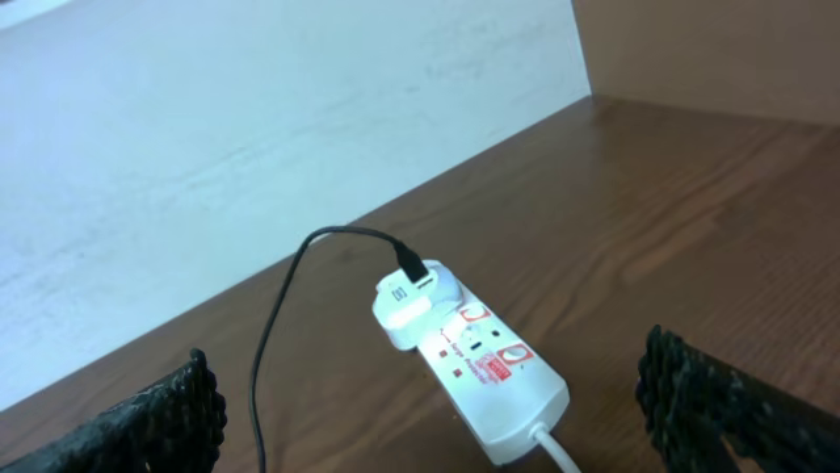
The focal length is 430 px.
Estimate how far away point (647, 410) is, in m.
0.089
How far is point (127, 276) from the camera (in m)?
0.530
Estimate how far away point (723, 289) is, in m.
0.302
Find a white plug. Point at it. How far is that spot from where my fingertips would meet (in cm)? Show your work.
Where the fingertips would meet: pixel (415, 391), depth ≈ 9.5 cm
White plug: pixel (505, 388), depth ≈ 26.9 cm
Ahead = object depth - fingertip depth = 26.9 - 9.5 = 17.4 cm
Right of the fingertips ≈ 5.7 cm
Down from the fingertips ≈ 6.2 cm
Straight-line distance = √(ahead² + right² + down²) = √(17.4² + 5.7² + 6.2²) = 19.3 cm
